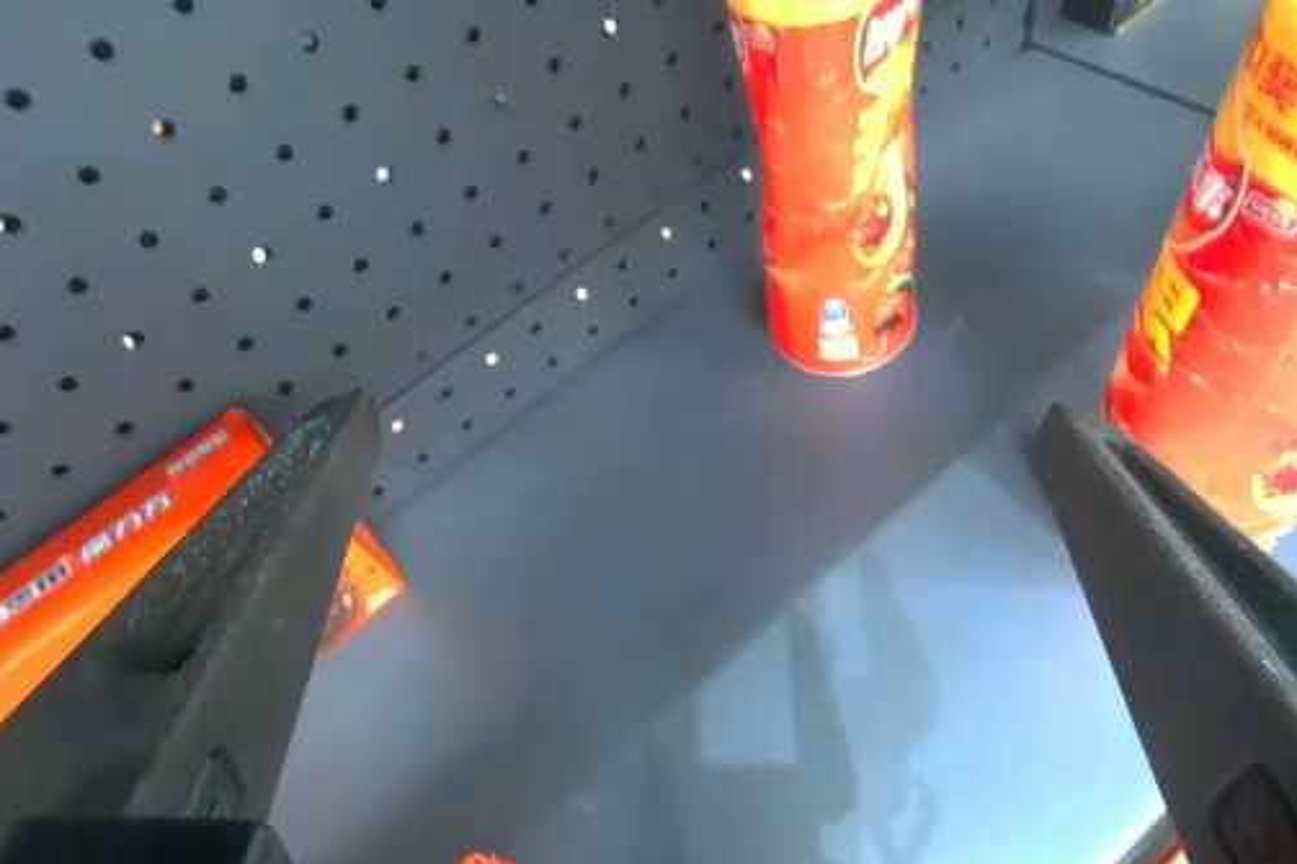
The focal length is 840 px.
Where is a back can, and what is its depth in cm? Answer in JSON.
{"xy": [831, 179], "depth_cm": 28.1}
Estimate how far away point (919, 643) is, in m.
0.298
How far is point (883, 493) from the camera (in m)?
0.333
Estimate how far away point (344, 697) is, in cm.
33.6
